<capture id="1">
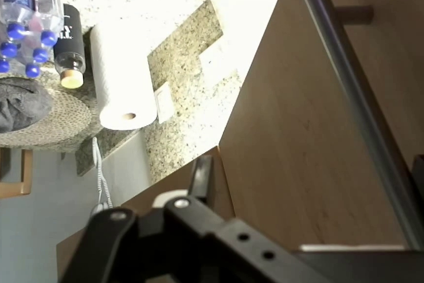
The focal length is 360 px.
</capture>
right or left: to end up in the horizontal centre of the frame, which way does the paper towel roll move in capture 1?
right
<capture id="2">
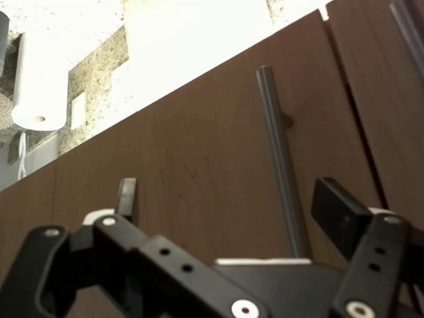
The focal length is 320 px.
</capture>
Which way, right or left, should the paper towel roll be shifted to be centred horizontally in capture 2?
right
